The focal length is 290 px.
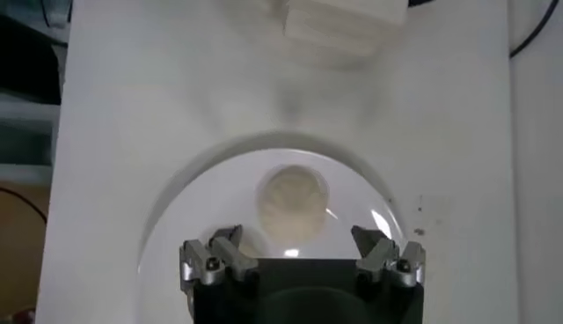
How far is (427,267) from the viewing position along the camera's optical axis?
1.244 feet

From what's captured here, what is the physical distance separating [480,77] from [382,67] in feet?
0.50

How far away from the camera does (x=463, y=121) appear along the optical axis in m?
0.40

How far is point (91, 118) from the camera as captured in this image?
33.0cm

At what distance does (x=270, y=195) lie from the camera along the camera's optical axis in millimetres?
340

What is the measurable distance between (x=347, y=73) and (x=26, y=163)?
887 mm

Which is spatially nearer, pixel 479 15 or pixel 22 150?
pixel 479 15

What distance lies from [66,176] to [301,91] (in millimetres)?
291

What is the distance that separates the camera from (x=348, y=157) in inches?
14.69

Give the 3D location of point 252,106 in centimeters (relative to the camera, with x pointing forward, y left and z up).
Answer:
(35.9, 4.0, 7.1)

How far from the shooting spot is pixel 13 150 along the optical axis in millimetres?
772

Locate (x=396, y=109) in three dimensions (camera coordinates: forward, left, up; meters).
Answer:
(0.390, -0.151, 0.073)

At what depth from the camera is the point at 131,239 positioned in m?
0.32

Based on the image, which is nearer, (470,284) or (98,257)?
(98,257)

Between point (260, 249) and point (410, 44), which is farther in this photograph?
point (410, 44)

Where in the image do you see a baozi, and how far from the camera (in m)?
[292, 198], 0.344 m

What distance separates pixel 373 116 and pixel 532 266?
29.9 centimetres

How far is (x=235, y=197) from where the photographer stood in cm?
33.4
